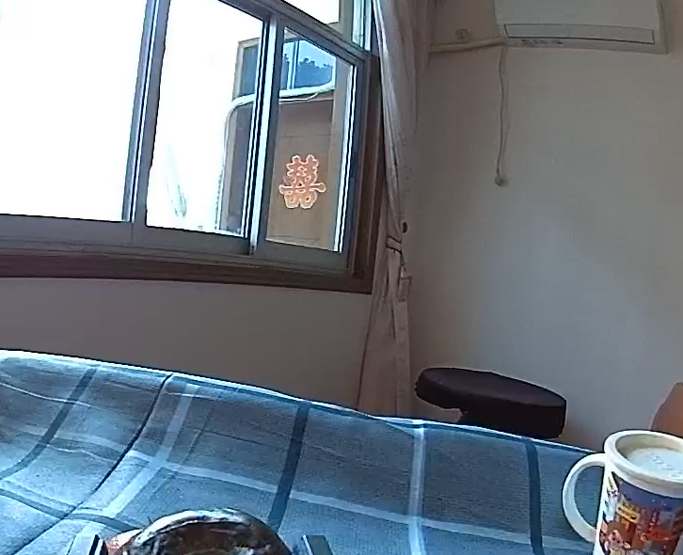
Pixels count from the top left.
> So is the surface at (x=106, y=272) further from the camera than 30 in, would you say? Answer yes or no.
yes
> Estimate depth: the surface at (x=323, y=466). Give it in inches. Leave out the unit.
17.6
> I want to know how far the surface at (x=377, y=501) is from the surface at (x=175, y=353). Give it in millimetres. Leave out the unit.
1386
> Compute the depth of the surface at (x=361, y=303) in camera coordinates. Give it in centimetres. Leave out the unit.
255.0
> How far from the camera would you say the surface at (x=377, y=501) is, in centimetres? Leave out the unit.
42.5
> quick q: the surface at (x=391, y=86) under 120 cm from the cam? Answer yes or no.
no
